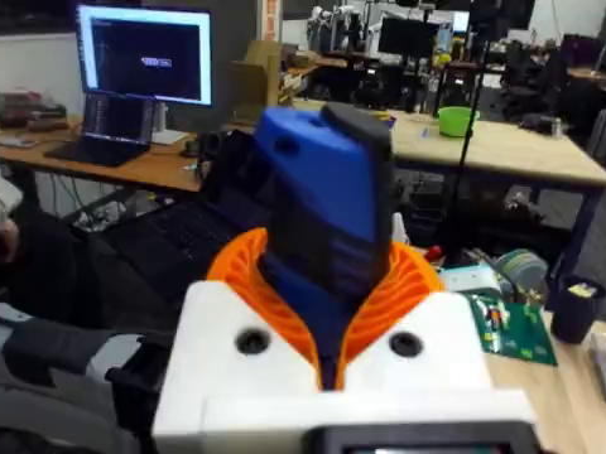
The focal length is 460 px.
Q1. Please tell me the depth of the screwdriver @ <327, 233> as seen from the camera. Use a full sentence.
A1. From the lens, the screwdriver @ <327, 233> is about 0.160 meters away.

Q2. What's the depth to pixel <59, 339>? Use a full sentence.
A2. The range from the camera to pixel <59, 339> is 0.441 meters.

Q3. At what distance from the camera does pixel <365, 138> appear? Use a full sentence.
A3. The photo places pixel <365, 138> at a depth of 0.145 meters.

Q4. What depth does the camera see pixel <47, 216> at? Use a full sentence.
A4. The camera sees pixel <47, 216> at a depth of 1.566 meters.

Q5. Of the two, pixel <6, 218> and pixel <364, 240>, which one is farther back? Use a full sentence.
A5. Between pixel <6, 218> and pixel <364, 240>, the more distant from the lens is pixel <6, 218>.

